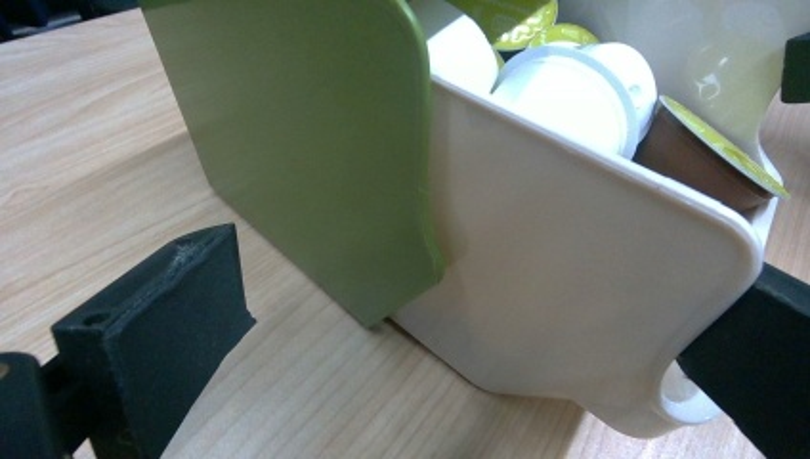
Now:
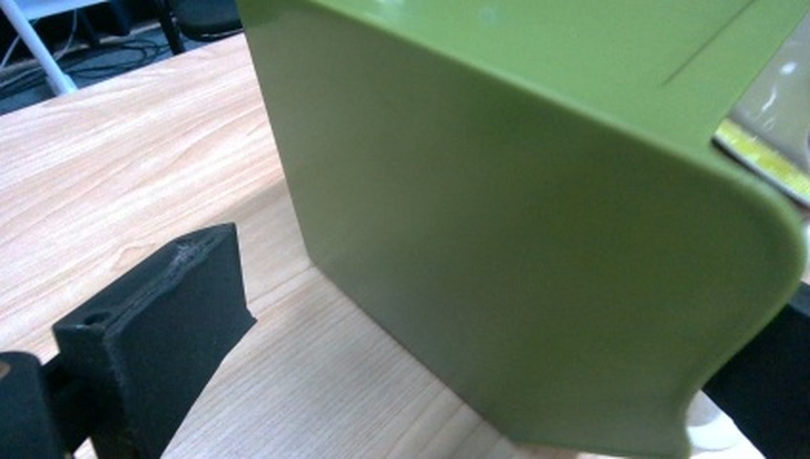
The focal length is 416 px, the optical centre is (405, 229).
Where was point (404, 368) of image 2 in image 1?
[285, 274]
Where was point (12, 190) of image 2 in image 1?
out of view
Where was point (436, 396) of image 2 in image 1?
[313, 294]
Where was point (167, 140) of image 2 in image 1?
[66, 97]
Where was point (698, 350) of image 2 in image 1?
[419, 141]
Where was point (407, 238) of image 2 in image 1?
[256, 127]
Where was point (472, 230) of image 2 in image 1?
[287, 95]
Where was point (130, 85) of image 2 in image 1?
[27, 48]
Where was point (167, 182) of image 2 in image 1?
[64, 134]
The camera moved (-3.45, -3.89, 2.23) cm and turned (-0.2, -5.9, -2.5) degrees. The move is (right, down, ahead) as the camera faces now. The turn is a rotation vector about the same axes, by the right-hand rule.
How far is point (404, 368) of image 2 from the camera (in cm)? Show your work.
Match in image 1: (285, 274)
Lens distortion: small
With the camera's turn undone = (285, 274) rotated by (0.2, 5.9, 2.5) degrees = (328, 267)
Parallax in y = 267 - 368 = -101 px
Pixels from centre = 267 - 229 = 38 px
Depth = (focal length × move down - pixels from centre × move ahead) / parallax = (416 × (-3.89) - 38 × 2.23) / (-101) = (-1618.24 - 84.74) / (-101) = -1702.98 / (-101) = 16.9 cm
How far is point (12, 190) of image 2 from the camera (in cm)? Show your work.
Match in image 1: out of view, so can't triangulate
Depth by eye ≈ 23.9 cm
